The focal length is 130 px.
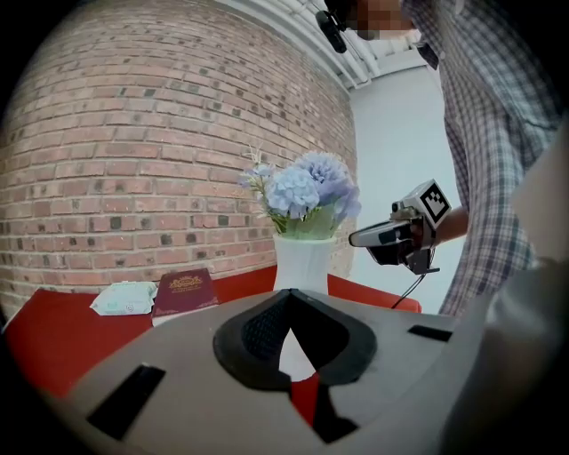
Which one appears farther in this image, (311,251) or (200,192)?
(200,192)

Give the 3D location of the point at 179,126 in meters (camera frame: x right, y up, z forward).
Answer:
(-0.374, 0.346, 0.328)

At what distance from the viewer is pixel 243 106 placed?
0.465 m

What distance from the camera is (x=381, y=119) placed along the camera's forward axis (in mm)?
1039

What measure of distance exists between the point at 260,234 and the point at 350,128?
4.842 feet

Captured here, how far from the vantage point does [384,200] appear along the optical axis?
1154 mm

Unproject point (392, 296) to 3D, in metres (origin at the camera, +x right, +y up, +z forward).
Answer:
(0.391, -0.262, 0.386)

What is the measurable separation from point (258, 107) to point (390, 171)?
1297mm

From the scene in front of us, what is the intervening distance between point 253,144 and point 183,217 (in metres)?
0.413

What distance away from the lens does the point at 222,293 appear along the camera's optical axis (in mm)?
385

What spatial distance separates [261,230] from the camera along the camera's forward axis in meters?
0.603

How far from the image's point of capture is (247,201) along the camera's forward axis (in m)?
0.544

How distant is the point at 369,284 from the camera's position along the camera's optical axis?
1.262 meters

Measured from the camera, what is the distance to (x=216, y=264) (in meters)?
0.477

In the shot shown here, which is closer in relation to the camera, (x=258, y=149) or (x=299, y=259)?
(x=299, y=259)

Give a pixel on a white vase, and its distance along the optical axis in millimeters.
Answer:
(302,262), 138 millimeters

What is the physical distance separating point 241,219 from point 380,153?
4.872 ft

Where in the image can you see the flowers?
[302,191]
